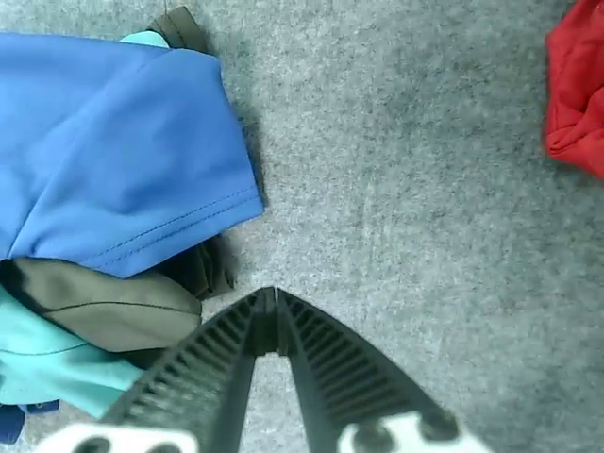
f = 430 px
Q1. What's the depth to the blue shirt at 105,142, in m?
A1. 0.199 m.

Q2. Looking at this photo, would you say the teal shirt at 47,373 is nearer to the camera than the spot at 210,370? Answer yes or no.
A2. No.

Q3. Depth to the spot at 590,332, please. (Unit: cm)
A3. 23.7 cm.

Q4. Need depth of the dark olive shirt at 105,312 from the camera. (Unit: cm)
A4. 20.7 cm.

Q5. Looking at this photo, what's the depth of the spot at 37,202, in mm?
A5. 192 mm.

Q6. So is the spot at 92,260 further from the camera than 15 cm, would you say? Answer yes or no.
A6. Yes.

